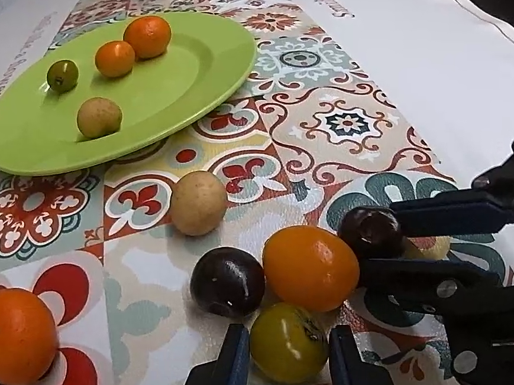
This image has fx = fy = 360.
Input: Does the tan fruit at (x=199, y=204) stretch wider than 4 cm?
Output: no
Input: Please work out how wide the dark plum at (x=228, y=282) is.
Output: ~2.9 cm
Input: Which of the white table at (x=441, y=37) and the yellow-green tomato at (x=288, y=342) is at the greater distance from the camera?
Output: the white table
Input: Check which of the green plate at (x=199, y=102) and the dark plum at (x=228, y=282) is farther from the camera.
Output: the green plate
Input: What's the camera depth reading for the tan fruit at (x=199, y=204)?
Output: ~15.1 cm
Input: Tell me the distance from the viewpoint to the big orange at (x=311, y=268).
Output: ~13.0 cm
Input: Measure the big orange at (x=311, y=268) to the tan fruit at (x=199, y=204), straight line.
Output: ~5.7 cm
